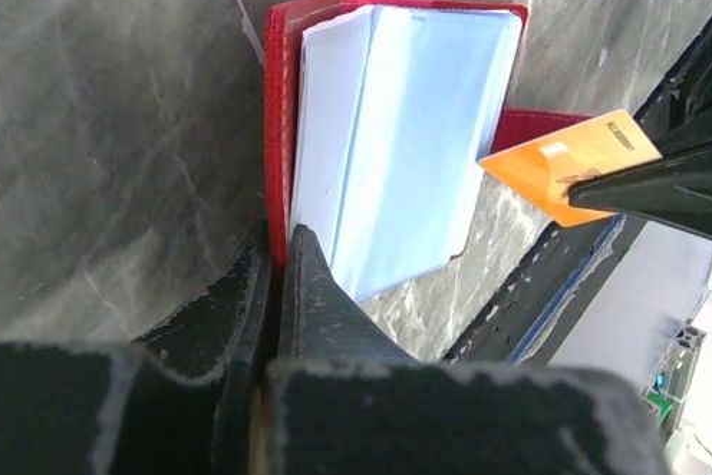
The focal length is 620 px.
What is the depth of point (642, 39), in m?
0.332
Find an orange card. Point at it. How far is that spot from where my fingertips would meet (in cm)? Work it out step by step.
Where the fingertips would meet: at (287, 240), depth ~ 14.9 cm
Orange card: at (603, 145), depth ~ 22.4 cm
Ahead = object depth - fingertip depth = 22.4 - 14.9 = 7.5 cm
Right of the fingertips ~ 11.2 cm
Down from the fingertips ~ -2.5 cm
Total distance = sqrt(ahead**2 + right**2 + down**2) = sqrt(7.5**2 + 11.2**2 + (-2.5)**2) = 13.7 cm
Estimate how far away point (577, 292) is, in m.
0.388
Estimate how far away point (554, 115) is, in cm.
24.9
